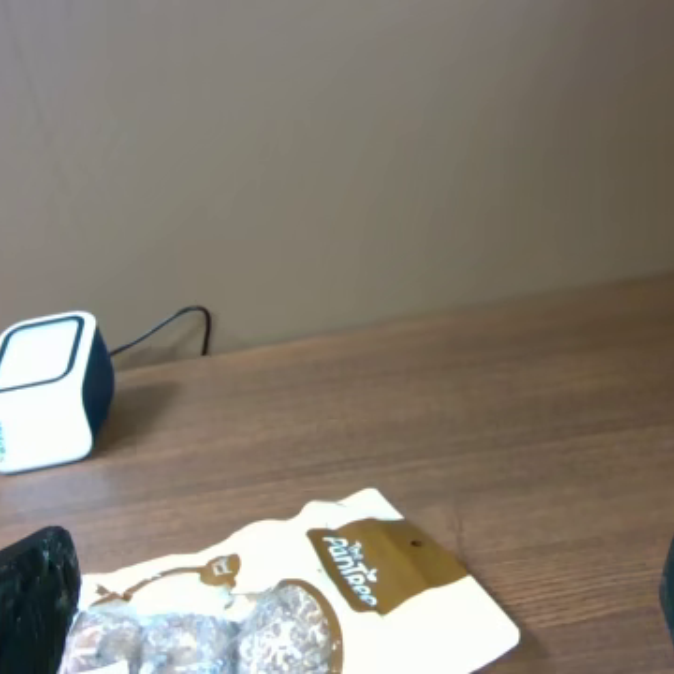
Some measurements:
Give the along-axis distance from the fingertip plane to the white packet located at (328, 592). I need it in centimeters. 14.2 centimeters
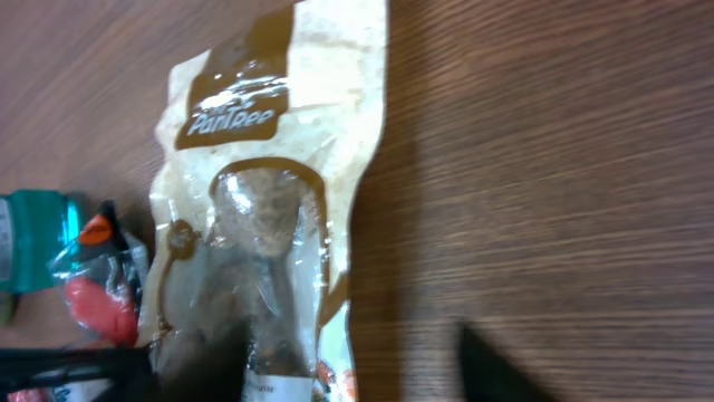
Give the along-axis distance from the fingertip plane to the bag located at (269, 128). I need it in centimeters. 8.2 centimeters
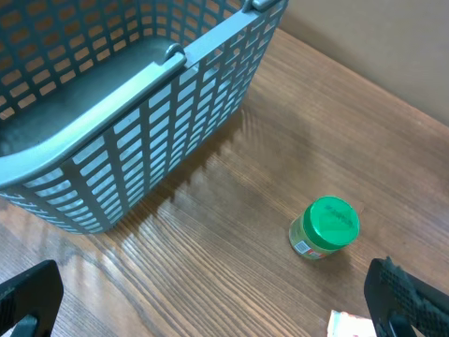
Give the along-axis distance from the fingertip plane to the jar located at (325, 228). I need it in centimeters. 23.3 centimeters
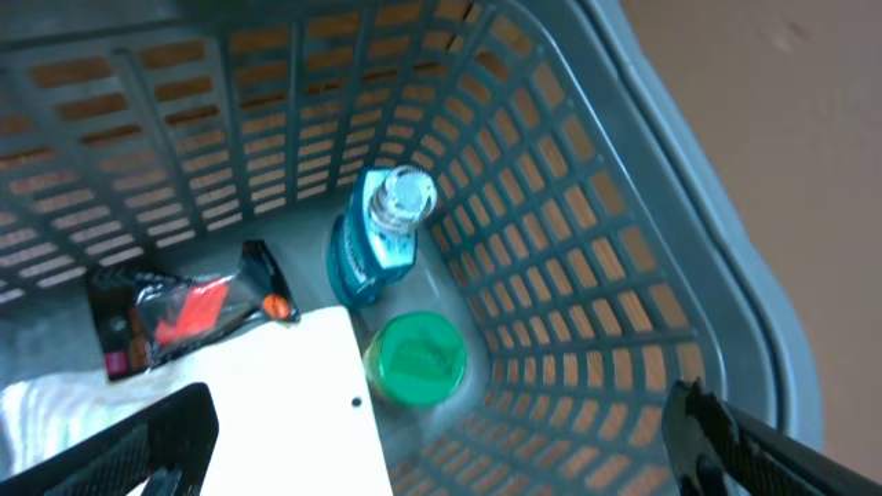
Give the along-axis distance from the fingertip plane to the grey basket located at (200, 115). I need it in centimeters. 16.4 centimeters
